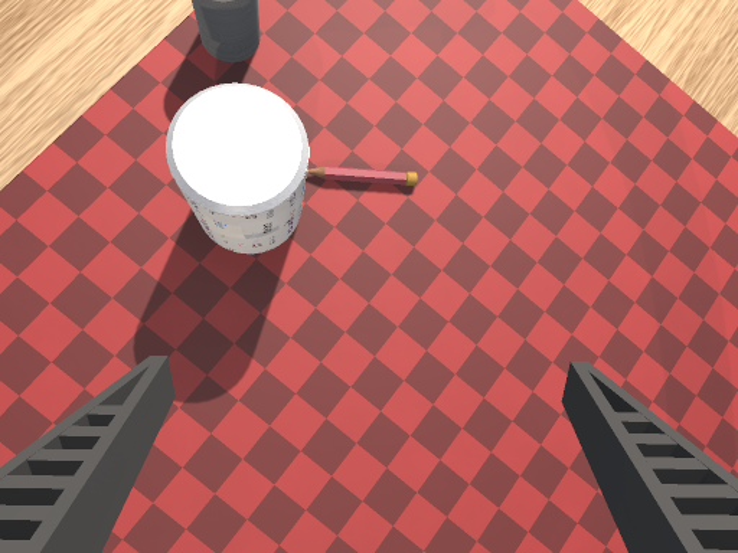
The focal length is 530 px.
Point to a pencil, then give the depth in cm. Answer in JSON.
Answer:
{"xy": [365, 174], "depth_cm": 39.3}

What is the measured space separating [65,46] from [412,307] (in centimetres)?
112.1

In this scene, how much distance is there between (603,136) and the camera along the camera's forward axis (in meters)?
0.44

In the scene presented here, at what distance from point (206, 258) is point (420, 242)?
0.511 ft

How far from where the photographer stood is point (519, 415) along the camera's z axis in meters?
0.39

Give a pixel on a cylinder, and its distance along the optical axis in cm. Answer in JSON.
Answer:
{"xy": [228, 28], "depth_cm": 35.8}

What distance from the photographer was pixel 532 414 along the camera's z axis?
1.297ft

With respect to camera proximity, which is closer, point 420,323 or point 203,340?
point 203,340

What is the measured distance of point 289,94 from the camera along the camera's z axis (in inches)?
15.87

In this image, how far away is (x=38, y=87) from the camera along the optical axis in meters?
1.10

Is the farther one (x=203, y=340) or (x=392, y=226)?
(x=392, y=226)

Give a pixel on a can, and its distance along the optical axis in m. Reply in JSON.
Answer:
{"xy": [239, 164], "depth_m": 0.276}

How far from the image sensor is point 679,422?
41.4 centimetres

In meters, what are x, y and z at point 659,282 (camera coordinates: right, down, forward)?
(0.235, 0.005, 0.430)

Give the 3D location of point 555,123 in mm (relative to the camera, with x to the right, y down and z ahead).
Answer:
(153, -126, 437)

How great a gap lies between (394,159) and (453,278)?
102mm

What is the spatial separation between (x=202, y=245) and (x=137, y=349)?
8.2 cm

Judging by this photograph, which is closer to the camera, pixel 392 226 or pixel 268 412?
pixel 268 412

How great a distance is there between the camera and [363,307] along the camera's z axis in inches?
15.24

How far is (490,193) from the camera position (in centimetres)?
41.8
